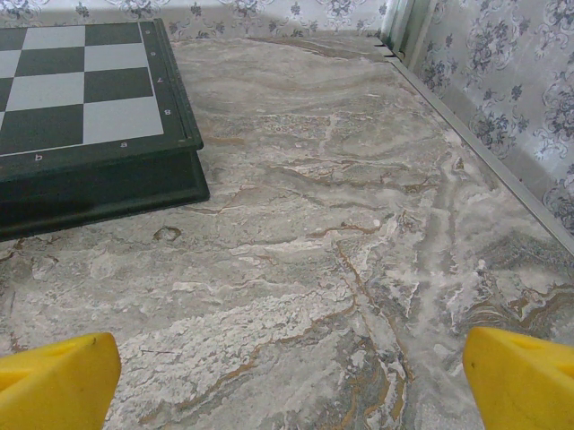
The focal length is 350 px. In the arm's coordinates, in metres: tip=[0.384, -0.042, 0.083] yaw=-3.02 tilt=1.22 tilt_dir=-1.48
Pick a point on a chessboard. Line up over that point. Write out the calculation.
Chessboard: at (100, 139)
Spot straight below the gripper: (280, 416)
Offset right in the image ≈ -0.098 m
Offset up in the image ≈ 0.119 m
Image right, in the arm's axes = (cos(yaw), sin(yaw)) = (cos(-3.02), sin(-3.02)) = (-0.993, -0.121)
Image up, in the arm's axes = (-sin(yaw), cos(yaw)) = (0.121, -0.993)
Move = offset right × image right + offset up × image up = -0.098 × (-0.993, -0.121) + 0.119 × (0.121, -0.993) = (0.112, -0.106) m
New position = tip + move = (0.384, -0.042) + (0.112, -0.106) = (0.496, -0.148) m
Length of the move = √(0.112² + (-0.106)²) = 0.154 m
Already lined up (within 0.02 m)? 0.154 ≥ 0.02, so no
